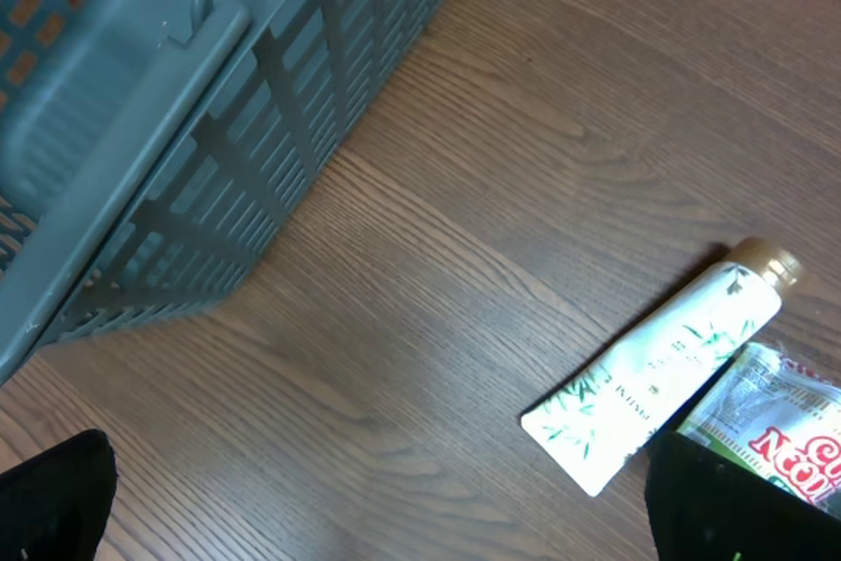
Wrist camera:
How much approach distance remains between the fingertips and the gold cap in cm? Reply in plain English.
Counting only the direction the gripper points, the gold cap is ahead of the jaw tips by 24.4 cm.
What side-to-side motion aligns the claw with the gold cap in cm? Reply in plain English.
The arm's lateral step to align the jaws with the gold cap is 27.2 cm to the right.
